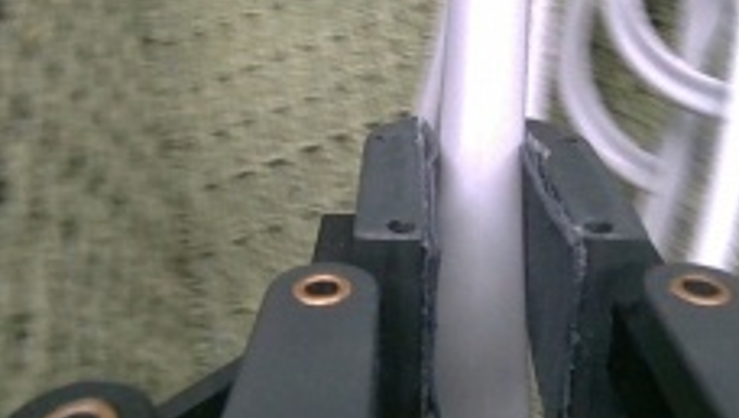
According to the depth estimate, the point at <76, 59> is 20.6 centimetres from the camera.
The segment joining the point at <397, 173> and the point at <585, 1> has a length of 16.8 centimetres.
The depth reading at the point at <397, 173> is 9.1 centimetres.
